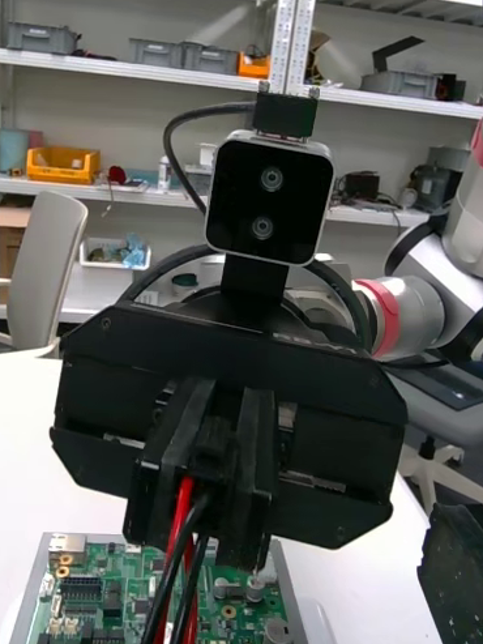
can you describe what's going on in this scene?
a black gripper with a camera mounted above it is holding some red and black cables over a white table. there's a green circuit board at the bottom of the view and part of a white robot arm on the right. behind it all are a chair and shelves with bins and assorted gear.
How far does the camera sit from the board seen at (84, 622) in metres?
about 0.34 m
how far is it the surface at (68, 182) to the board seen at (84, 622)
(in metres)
about 2.44 m
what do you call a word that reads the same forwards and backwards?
it's called a palindrome.
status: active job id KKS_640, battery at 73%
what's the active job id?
the active job id is KKS_640.
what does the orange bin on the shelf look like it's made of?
probably plastic
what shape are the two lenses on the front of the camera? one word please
round
